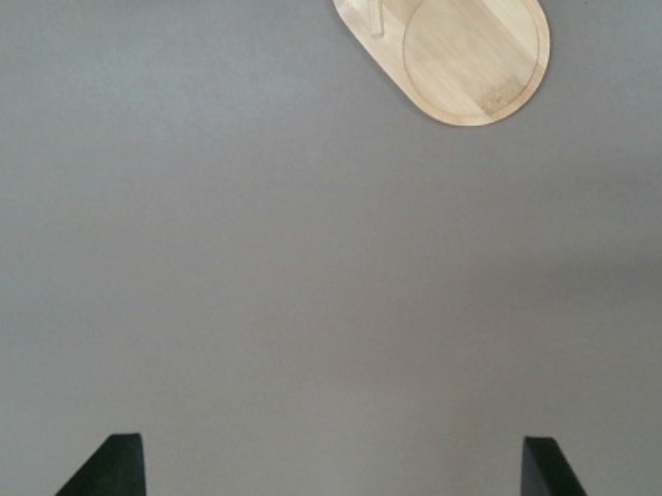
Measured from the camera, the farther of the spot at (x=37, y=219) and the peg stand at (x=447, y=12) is the spot at (x=37, y=219).
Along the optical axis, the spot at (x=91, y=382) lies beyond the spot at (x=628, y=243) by eleven centimetres.
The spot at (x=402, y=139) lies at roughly fifty-nine centimetres from the camera.
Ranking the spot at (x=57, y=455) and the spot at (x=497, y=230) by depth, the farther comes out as the spot at (x=57, y=455).
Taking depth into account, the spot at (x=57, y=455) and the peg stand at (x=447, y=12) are sixty centimetres apart.
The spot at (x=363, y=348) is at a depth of sixty-four centimetres.
